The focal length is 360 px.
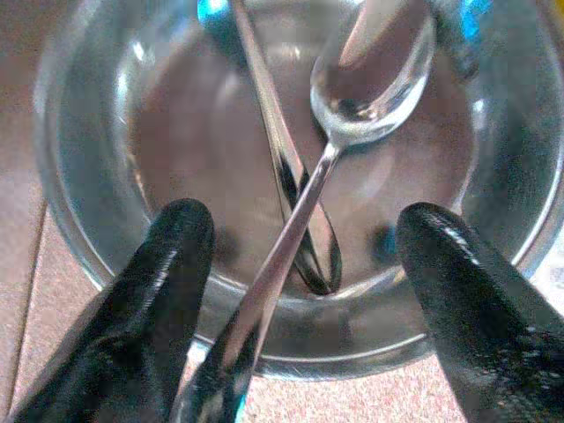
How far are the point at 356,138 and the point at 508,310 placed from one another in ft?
0.279

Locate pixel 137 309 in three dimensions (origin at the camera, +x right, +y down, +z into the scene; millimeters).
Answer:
(-26, 17, 61)

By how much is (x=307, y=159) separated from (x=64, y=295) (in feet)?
0.364

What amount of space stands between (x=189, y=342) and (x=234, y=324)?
0.036 ft

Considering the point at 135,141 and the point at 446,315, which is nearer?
the point at 446,315

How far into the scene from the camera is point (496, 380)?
0.201ft

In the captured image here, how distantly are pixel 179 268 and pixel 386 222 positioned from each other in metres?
0.083

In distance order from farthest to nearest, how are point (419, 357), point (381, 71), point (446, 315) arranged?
point (381, 71), point (419, 357), point (446, 315)

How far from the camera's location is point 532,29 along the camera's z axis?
4.66 inches

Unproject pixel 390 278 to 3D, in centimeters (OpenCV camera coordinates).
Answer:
(3.7, 2.3, 12.3)

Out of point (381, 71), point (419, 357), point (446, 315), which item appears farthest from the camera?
point (381, 71)

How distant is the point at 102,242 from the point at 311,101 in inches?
3.56

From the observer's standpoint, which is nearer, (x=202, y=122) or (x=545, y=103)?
(x=545, y=103)

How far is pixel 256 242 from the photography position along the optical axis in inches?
5.11

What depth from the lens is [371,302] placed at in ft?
0.389

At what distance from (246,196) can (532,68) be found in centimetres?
10.9

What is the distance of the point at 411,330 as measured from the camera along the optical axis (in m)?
0.105

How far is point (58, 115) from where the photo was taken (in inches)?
4.84

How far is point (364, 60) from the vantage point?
131 mm

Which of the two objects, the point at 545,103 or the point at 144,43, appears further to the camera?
the point at 144,43

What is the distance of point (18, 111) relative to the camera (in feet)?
0.565

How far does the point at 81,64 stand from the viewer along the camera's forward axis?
0.131 meters

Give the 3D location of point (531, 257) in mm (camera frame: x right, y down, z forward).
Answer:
(71, 14, 102)
